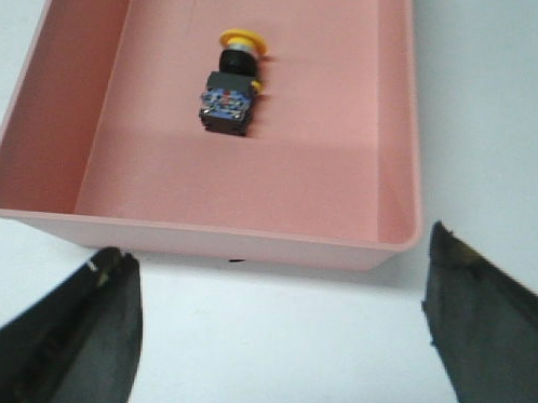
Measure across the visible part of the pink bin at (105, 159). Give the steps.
Actual size: about 23.6 cm
Edges: (19, 79), (414, 79)
Apparent size = 414 - 19 = 395 px
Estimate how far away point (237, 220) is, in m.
0.380
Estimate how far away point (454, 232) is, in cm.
37.4
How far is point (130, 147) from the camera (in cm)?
40.9
